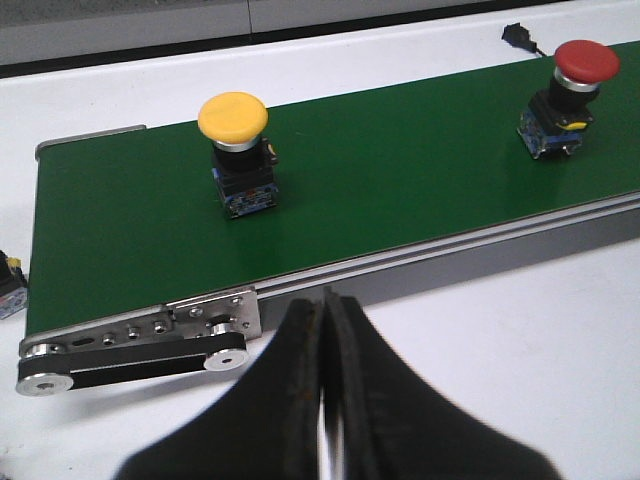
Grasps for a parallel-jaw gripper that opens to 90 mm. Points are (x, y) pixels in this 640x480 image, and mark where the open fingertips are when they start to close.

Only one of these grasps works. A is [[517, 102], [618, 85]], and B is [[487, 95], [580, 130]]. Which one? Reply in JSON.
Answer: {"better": "A", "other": "slips"}

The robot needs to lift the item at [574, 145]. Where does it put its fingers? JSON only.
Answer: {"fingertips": [[524, 78], [616, 111]]}

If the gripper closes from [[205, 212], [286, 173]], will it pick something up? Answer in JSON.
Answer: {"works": false, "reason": "slips"}

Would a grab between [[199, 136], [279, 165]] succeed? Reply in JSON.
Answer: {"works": true}

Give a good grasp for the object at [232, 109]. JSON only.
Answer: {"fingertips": [[187, 157], [288, 142]]}

